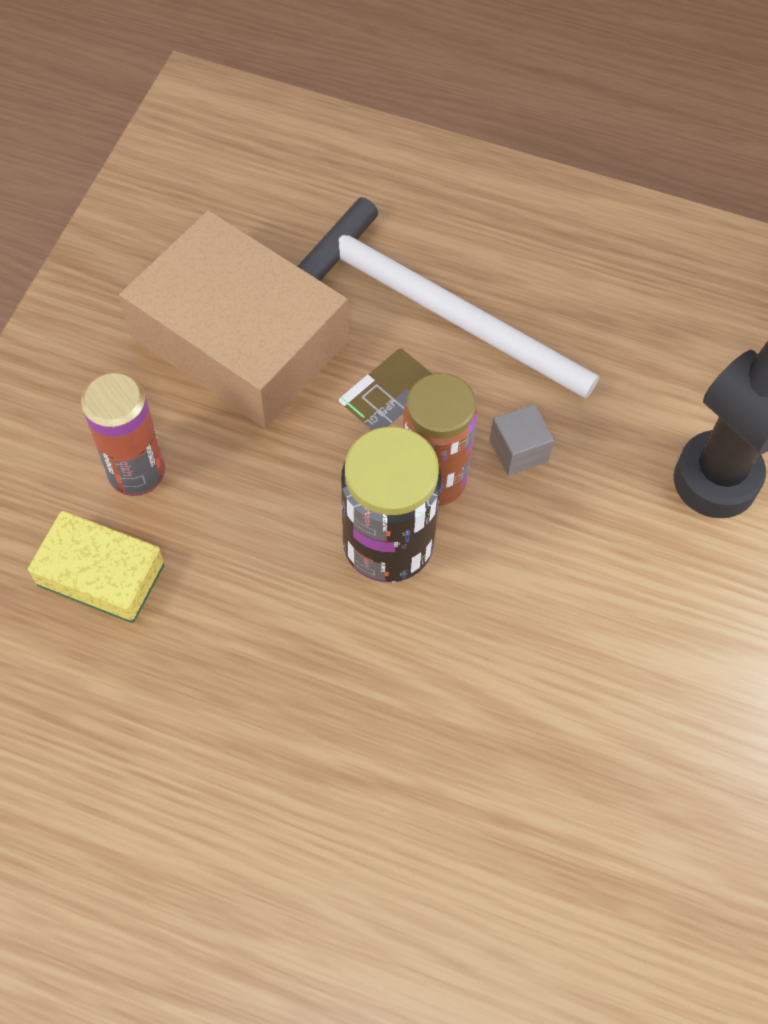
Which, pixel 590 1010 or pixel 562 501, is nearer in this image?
pixel 590 1010

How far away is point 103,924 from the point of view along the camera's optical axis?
101.5cm

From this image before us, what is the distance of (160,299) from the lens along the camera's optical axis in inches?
47.22

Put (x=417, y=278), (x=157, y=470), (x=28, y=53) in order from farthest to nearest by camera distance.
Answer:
(x=28, y=53)
(x=417, y=278)
(x=157, y=470)

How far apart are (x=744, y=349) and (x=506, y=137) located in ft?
3.704

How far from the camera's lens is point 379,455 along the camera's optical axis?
1.042 metres

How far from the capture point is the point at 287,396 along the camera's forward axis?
47.93 inches

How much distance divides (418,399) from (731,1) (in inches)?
68.09

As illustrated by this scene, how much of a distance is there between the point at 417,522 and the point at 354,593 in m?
0.126

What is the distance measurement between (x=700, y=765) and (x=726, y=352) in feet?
1.375

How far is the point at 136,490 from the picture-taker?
3.840 ft

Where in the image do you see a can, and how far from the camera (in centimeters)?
[124, 433], 108.2 centimeters

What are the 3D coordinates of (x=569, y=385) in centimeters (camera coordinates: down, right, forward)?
(-12.0, 17.6, 122.9)

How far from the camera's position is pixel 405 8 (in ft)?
7.910

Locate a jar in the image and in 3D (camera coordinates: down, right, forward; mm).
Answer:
[444,426], at (-70, 50, 1063)

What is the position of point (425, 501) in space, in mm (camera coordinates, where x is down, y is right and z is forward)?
(-8, 33, 1037)

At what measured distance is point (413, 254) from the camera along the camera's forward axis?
1315 millimetres

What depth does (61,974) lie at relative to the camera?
99.7 cm

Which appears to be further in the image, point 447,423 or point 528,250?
point 528,250
